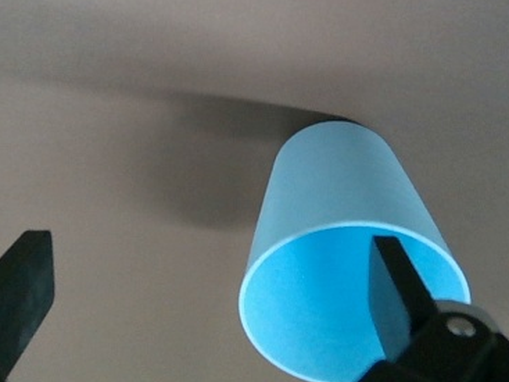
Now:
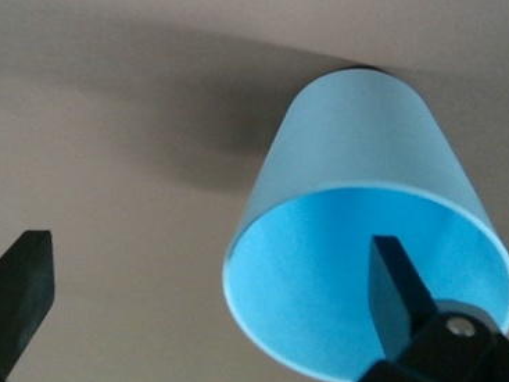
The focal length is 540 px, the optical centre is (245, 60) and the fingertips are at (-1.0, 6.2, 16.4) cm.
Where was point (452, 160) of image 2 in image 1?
[416, 197]
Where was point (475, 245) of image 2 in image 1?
[435, 265]
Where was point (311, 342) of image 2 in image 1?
[308, 353]
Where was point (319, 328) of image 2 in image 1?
[314, 341]
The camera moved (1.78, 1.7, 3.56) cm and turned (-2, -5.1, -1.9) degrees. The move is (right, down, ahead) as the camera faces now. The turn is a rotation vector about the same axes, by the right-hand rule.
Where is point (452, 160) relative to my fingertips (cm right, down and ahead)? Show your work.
In image 1: (416, 197)
Lens distortion: small
With the camera's turn undone = (416, 197) rotated by (2, 5.1, 1.9) degrees = (464, 188)
Disparity in y = 188 − 160 = 28 px
Pixels from centre = 188 − 60 = 128 px
Depth = (focal length × move down − pixels from centre × move ahead) ÷ disparity = (540 × 1.7 − 128 × 3.56) ÷ 28 = (918 − 455.68) ÷ 28 = 462.32 ÷ 28 = 16.5 cm
Right of the camera = (x − centre x) × depth ÷ focal length = (452 − 245) × 16.5 ÷ 540 = 6.3 cm
Down from the camera = (y − centre y) × depth ÷ focal length = (160 − 60) × 16.5 ÷ 540 = 3.1 cm
From the fingertips = (right, down, depth) − fingertips = (6.3, 3.1, 16.5) − (-1.0, 6.2, 16.4) = (7.3, -3.1, 0.1) cm
Between the fingers? no
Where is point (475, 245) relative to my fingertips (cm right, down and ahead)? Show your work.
In image 1: (435, 265)
Lens distortion: small
With the camera's turn undone = (435, 265) rotated by (2, 5.1, 1.9) degrees = (481, 258)
Disparity in y = 258 − 245 = 13 px
Pixels from centre = 258 − 60 = 198 px
Depth = (focal length × move down − pixels from centre × move ahead) ÷ disparity = (540 × 1.7 − 198 × 3.56) ÷ 13 = (918 − 704.88) ÷ 13 = 213.12 ÷ 13 = 16.4 cm
Right of the camera = (x − centre x) × depth ÷ focal length = (475 − 245) × 16.4 ÷ 540 = 7.0 cm
Down from the camera = (y − centre y) × depth ÷ focal length = (245 − 60) × 16.4 ÷ 540 = 5.6 cm
From the fingertips = (right, down, depth) − fingertips = (7.0, 5.6, 16.4) − (-1.0, 6.2, 16.4) = (8.0, -0.6, 0.0) cm
Between the fingers? no
